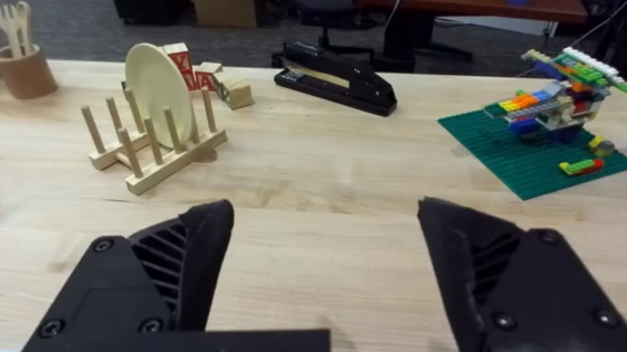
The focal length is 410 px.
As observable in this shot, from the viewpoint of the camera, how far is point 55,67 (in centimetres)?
66.0

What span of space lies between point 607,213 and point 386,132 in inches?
9.72

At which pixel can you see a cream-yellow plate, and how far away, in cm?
(161, 89), 43.9 cm

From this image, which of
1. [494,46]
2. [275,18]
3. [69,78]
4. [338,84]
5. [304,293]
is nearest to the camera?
[304,293]

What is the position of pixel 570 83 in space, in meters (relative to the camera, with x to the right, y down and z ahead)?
(0.275, -0.099, 0.430)

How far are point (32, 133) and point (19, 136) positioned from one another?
0.049 ft

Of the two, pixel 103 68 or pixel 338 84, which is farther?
pixel 103 68

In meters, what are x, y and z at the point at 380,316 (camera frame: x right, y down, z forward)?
(0.052, 0.109, 0.314)

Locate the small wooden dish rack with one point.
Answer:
(144,151)

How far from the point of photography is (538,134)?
491 millimetres

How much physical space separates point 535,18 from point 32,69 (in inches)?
49.57

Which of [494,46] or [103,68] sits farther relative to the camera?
[494,46]

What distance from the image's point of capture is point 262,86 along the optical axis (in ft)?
1.992

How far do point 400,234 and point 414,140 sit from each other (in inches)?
6.19

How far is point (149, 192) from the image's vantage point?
42.7 centimetres

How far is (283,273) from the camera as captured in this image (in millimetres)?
346

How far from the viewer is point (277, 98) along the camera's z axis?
0.577 m

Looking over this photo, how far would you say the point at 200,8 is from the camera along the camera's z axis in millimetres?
3027

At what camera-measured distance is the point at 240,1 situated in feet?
9.697
